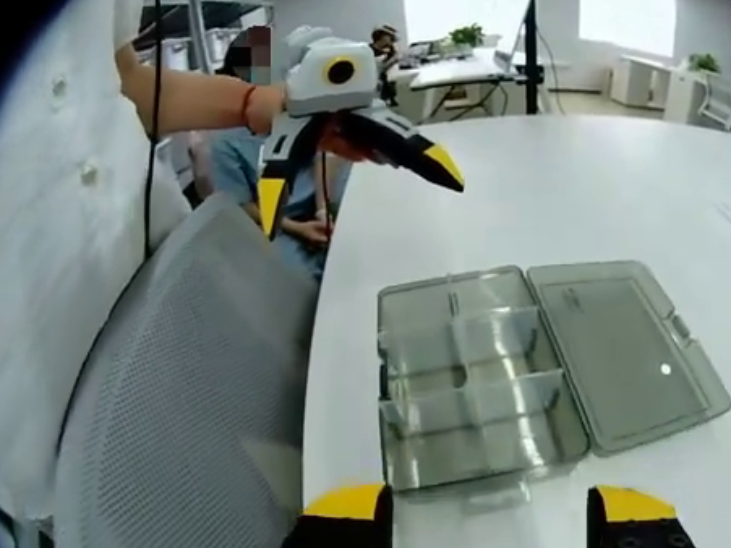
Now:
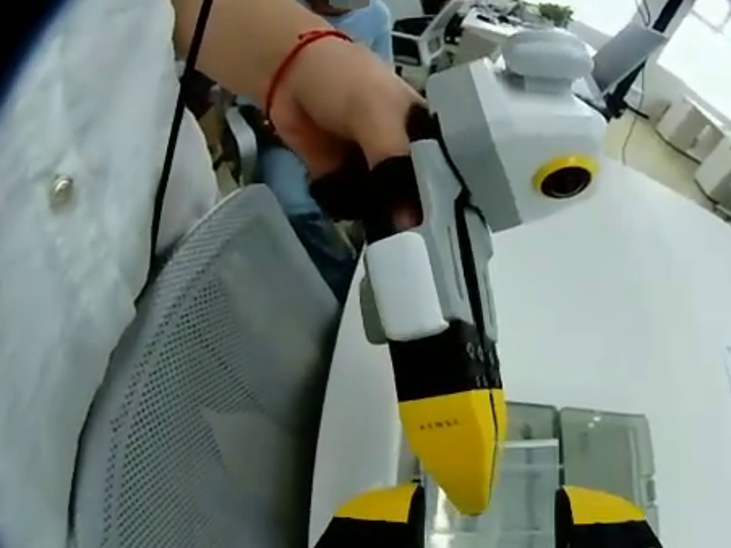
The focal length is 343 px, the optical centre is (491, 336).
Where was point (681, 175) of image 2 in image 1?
hidden
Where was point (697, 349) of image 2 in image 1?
[688, 213]
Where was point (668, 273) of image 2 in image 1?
[631, 169]
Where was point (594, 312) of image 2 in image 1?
[557, 213]
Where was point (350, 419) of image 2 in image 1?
[335, 358]
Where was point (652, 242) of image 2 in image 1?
[606, 154]
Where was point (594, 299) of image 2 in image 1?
[554, 205]
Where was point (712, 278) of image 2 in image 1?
[683, 162]
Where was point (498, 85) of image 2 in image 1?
[303, 33]
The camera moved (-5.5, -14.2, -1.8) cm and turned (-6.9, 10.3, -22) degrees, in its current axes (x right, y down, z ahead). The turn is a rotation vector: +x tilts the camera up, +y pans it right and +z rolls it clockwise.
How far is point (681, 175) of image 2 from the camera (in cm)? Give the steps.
Same point in image 1: hidden, so can't triangulate
Estimated depth ≈ 303.0 cm
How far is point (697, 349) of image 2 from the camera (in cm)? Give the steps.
Same point in image 1: (688, 213)
Lens distortion: too large to triangulate
Estimated depth ≈ 46.2 cm
